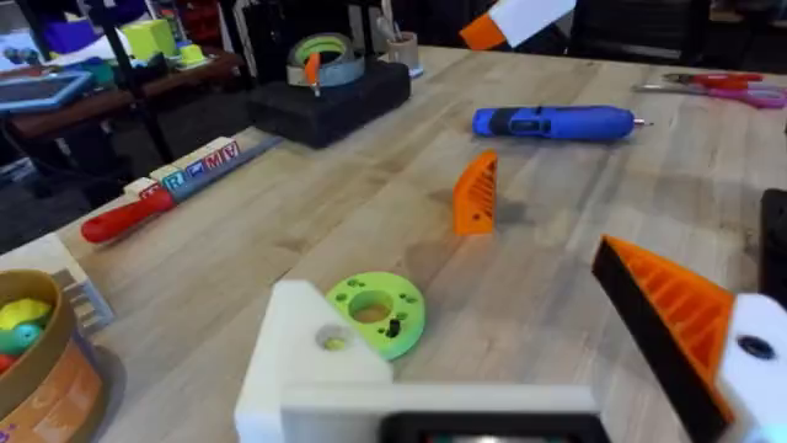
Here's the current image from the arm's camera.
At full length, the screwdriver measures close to 239 millimeters.
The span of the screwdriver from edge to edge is 43 millimeters.
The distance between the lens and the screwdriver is 586 millimeters.
